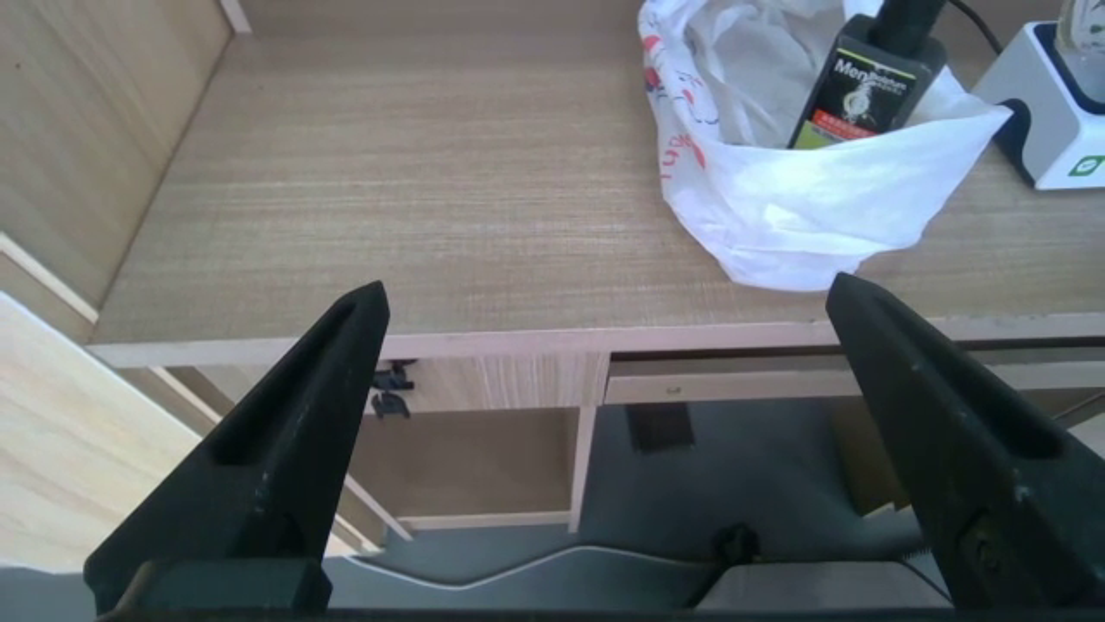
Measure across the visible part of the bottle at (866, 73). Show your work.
Actual size ≈ 5.9 cm
Opposite edges: (829, 57), (919, 97)
Size in the image = sqrt((919 - 829)^2 + (97 - 57)^2) = 98 px
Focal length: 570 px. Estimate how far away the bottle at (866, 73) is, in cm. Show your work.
Depth = focal length * actual size / size in the image = 570 * 5.9 / 98 = 34.3 cm
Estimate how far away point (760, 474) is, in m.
1.002
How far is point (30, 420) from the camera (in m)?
0.412
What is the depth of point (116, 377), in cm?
36.7
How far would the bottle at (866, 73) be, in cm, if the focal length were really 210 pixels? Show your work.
Depth = focal length * actual size / size in the image = 210 * 5.9 / 98 = 12.6 cm
